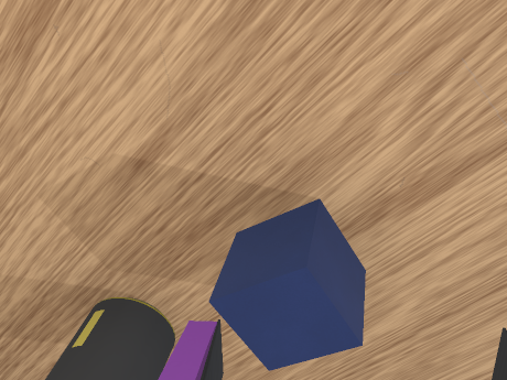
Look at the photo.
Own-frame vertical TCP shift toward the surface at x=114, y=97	Up
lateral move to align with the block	20 mm to the left
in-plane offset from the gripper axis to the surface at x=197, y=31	58 mm to the left / 70 mm up
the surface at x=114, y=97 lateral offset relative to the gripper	100 mm to the left
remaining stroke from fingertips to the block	69 mm
